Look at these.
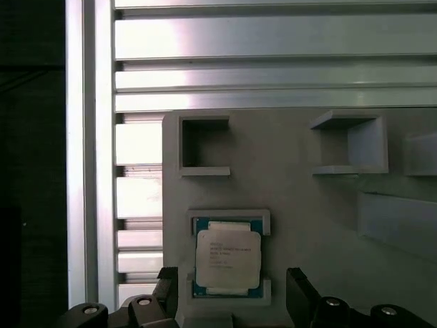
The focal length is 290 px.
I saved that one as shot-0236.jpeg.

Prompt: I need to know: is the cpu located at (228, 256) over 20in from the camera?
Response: no

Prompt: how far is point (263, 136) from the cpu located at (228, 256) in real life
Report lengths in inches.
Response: 3.4

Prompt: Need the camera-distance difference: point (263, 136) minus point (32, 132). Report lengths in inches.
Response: -33.5

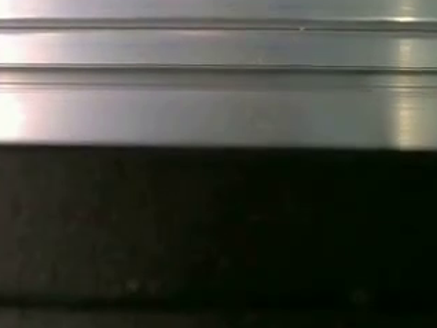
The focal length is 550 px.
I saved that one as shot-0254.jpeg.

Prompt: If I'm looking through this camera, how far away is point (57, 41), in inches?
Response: 8.1

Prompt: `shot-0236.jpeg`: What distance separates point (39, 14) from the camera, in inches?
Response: 42.2

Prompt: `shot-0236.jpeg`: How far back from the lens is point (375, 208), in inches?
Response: 7.4

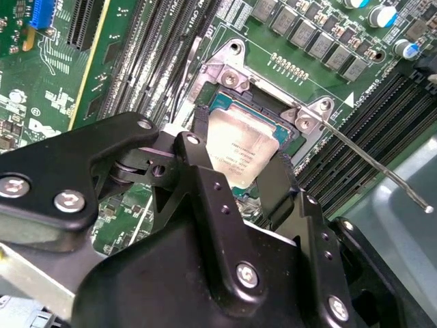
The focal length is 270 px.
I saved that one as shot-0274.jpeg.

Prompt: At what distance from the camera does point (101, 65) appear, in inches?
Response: 4.7

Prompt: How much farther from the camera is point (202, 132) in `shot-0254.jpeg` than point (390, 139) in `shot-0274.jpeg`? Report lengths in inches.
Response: 2.5

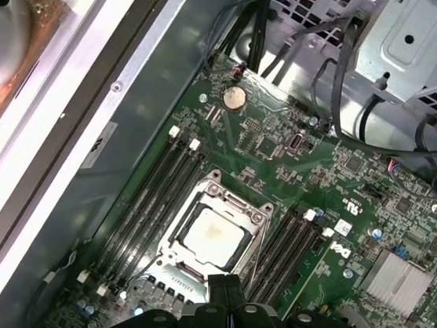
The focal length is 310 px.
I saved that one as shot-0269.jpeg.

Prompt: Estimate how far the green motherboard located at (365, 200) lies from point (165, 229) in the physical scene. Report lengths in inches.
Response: 7.2

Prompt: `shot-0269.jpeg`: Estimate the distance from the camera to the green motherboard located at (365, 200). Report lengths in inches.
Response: 11.2

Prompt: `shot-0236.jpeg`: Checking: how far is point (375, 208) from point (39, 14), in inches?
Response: 52.4

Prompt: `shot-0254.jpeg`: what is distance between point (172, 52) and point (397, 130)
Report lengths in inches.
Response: 3.6

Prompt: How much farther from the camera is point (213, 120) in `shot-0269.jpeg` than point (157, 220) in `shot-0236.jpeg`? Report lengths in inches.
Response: 2.6

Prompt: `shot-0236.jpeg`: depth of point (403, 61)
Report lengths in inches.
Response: 8.6

